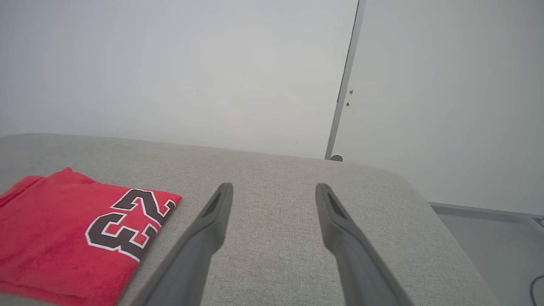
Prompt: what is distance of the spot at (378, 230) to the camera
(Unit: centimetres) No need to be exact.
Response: 31 centimetres

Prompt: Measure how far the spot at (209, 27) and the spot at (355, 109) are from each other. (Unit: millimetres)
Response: 488 millimetres

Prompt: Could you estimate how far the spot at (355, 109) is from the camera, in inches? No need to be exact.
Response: 27 inches

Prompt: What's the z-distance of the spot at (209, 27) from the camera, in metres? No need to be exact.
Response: 0.54 metres

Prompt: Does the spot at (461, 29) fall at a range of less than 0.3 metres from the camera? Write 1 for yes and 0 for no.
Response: 0

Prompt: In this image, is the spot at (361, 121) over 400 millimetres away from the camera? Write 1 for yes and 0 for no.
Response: 1

